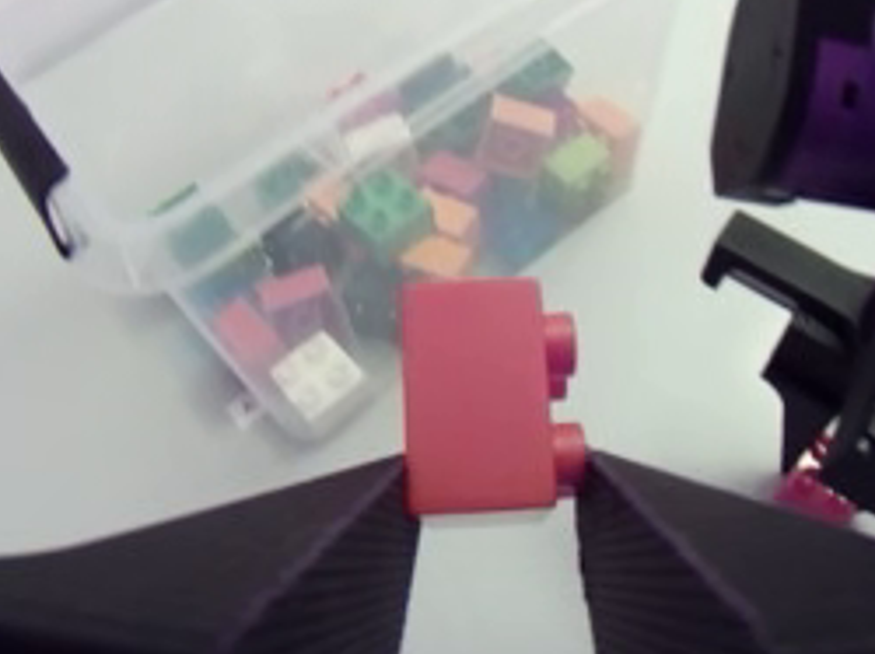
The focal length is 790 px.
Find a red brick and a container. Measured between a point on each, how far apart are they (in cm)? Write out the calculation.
Red brick: pixel (488, 400), depth ≈ 10.7 cm
Container: pixel (78, 36), depth ≈ 29.9 cm
Gap in the image plane ≈ 21.3 cm
Depth gap = 29.9 - 10.7 = 19.2 cm
Distance = √(gap in the image plane² + depth gap²) = √(21.3² + 19.2²) = 28.7 cm
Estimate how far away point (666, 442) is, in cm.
32.8
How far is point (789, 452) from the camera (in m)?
0.272
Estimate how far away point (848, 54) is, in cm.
15.1
